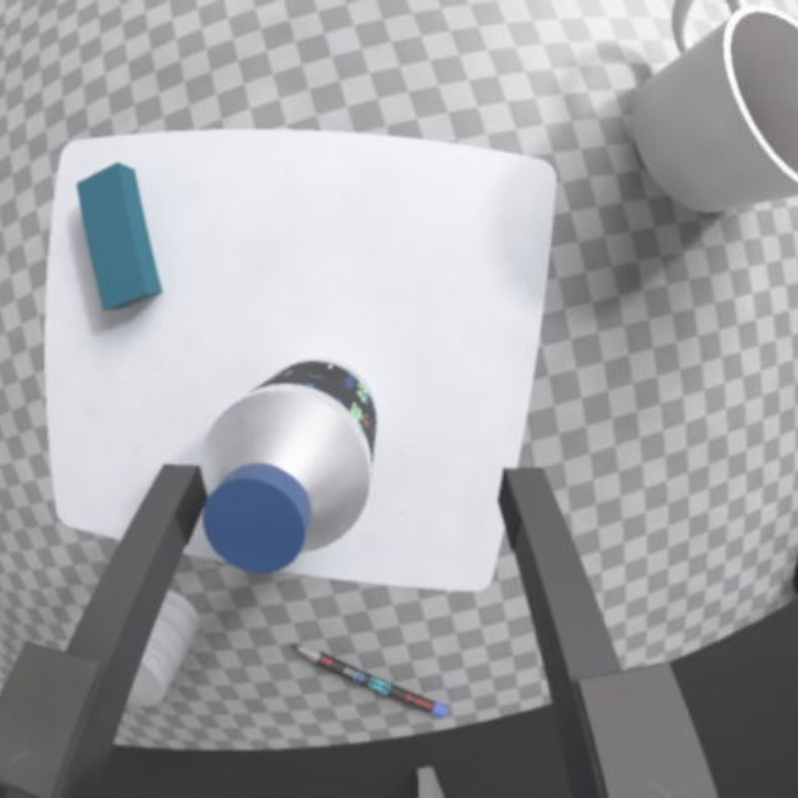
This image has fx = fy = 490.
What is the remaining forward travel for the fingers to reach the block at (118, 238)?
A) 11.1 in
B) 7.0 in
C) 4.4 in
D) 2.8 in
C) 4.4 in
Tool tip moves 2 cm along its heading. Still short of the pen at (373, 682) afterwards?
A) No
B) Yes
B) Yes
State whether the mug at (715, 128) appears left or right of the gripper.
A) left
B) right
B) right
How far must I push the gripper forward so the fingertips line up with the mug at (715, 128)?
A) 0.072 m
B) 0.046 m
A) 0.072 m
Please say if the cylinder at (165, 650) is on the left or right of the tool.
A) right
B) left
B) left
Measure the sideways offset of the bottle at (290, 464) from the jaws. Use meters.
0.017 m to the left
